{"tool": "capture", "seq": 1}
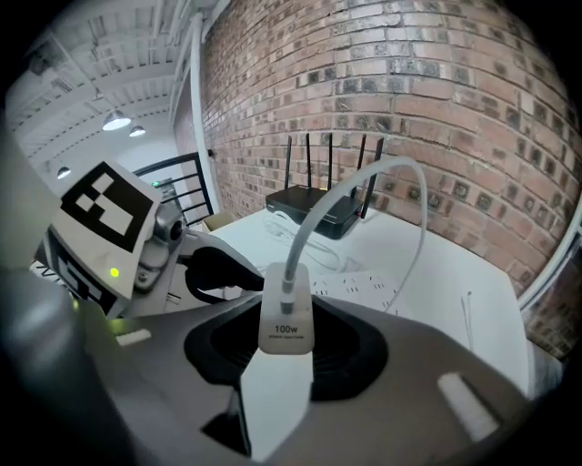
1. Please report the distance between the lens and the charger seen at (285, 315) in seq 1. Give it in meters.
0.075
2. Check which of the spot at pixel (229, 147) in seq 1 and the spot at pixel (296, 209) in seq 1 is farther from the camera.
spot at pixel (229, 147) in seq 1
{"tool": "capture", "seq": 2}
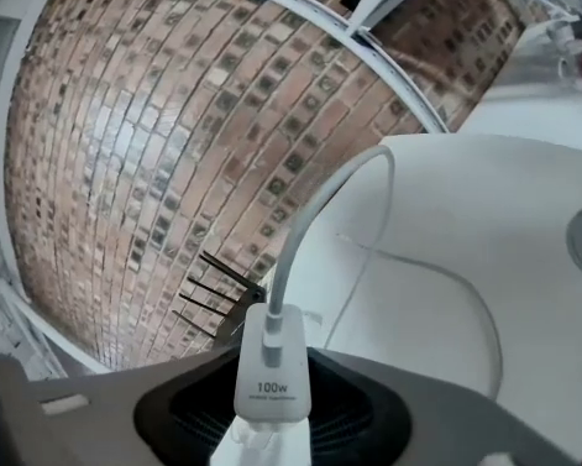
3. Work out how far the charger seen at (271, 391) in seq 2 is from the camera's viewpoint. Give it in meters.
0.061
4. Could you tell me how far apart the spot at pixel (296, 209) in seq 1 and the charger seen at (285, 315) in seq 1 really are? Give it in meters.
0.274
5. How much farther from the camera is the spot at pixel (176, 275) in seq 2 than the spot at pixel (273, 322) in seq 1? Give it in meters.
0.544
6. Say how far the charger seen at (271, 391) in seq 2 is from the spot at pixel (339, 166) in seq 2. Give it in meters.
0.525
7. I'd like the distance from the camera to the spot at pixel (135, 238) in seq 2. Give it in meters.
0.552
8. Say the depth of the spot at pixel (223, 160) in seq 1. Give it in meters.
1.146
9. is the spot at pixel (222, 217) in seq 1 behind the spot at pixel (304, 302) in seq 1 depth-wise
Yes
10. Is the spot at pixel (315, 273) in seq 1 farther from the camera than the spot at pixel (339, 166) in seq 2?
No
